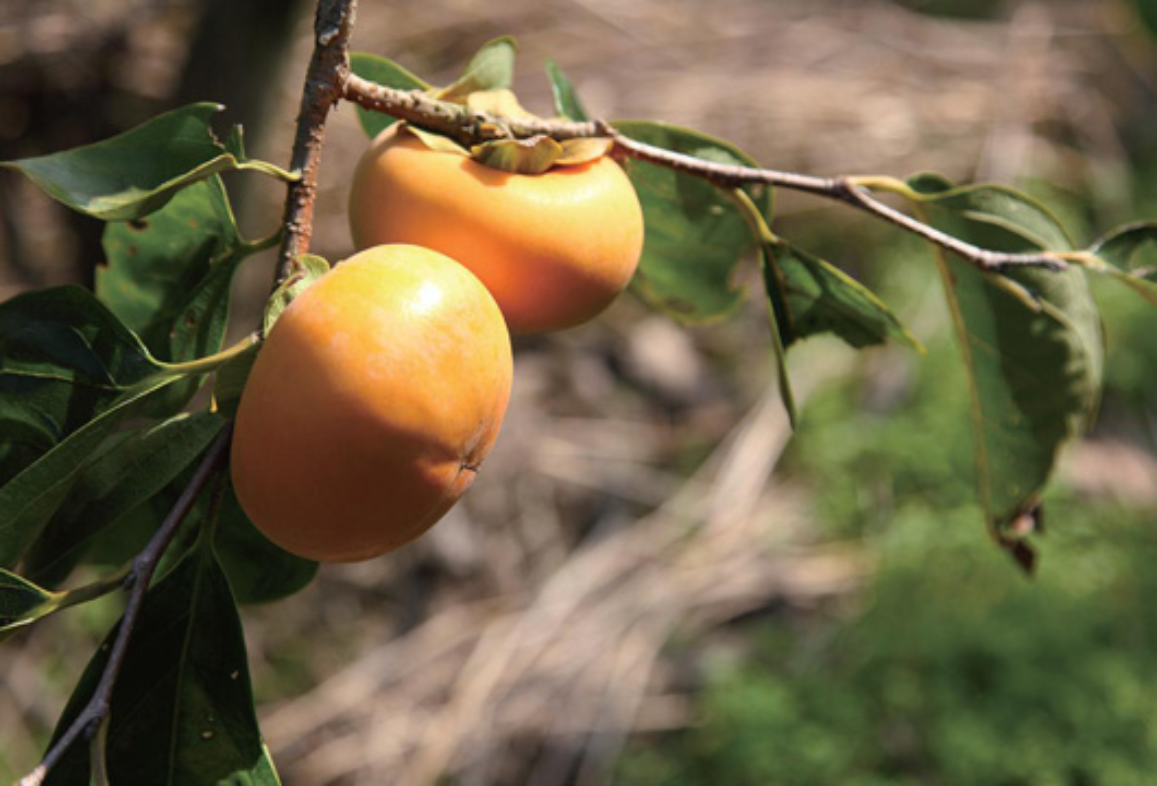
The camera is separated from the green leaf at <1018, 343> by 0.51 meters.
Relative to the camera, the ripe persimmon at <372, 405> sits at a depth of 0.37 meters.
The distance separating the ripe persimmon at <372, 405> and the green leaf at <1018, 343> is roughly 0.21 meters.
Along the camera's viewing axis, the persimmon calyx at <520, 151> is 0.42 meters out.
